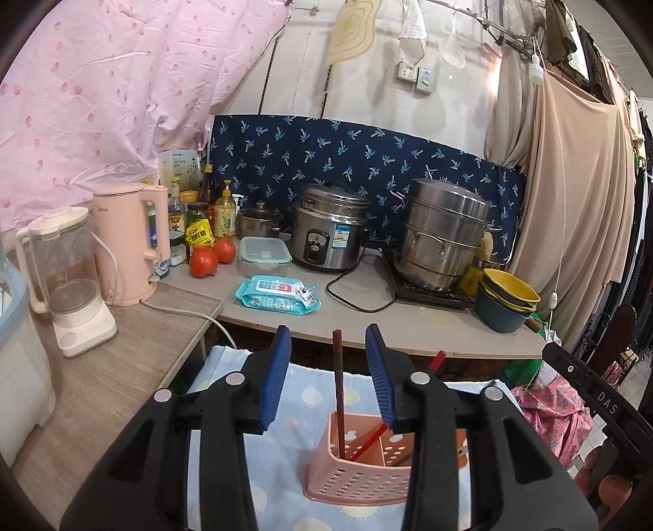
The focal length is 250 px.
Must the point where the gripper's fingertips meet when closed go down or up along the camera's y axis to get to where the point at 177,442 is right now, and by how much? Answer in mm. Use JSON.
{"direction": "down", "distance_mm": 20}

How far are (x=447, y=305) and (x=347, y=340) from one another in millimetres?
412

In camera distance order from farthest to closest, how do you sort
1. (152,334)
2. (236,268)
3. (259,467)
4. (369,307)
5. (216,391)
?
(236,268), (369,307), (152,334), (259,467), (216,391)

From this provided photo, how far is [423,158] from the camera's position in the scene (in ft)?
2.991

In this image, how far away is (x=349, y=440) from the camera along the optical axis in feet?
0.779

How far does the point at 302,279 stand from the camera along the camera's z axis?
751mm

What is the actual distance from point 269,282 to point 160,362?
0.336 meters

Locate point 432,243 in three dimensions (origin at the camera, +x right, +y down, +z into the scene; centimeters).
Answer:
(30.2, -6.2, 67.2)

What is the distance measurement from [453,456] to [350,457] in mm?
266

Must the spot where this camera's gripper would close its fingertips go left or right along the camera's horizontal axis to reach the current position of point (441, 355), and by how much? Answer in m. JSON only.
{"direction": "right", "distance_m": 0.116}

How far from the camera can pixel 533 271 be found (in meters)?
0.895

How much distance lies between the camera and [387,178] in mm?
958

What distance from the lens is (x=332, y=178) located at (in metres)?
0.980

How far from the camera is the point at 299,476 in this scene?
9.78 inches

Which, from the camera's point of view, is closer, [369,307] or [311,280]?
[369,307]

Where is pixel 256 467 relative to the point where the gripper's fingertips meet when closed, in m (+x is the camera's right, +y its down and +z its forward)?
(-0.094, 0.238, 0.116)

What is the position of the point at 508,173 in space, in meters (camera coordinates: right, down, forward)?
(0.838, -0.420, 0.879)

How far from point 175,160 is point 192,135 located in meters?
0.142

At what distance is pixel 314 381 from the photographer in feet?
1.402

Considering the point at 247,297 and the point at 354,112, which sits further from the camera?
the point at 354,112

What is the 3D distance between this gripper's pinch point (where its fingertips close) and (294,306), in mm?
462

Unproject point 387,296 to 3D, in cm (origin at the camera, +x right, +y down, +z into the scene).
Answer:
(18.5, 9.8, 75.4)

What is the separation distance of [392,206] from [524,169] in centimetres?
72.0

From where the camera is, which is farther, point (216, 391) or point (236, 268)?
point (236, 268)

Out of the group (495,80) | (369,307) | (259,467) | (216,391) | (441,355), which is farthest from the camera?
(495,80)

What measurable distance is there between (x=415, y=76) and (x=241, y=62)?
76.5 centimetres

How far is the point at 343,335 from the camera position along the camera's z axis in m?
0.546
